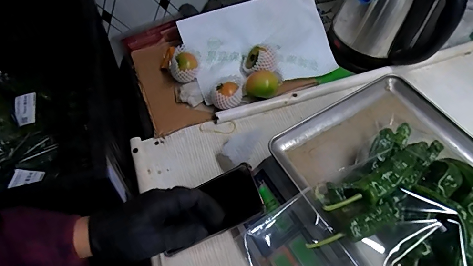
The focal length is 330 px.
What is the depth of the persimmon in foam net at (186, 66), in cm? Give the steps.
Endpoints: (191, 48), (178, 82)
Actual size: about 6.9 cm
Size in the image = sqrt((191 - 178)^2 + (82 - 48)^2) = 36 px
Depth = focal length * actual size / size in the image = 330 * 6.9 / 36 = 63.2 cm
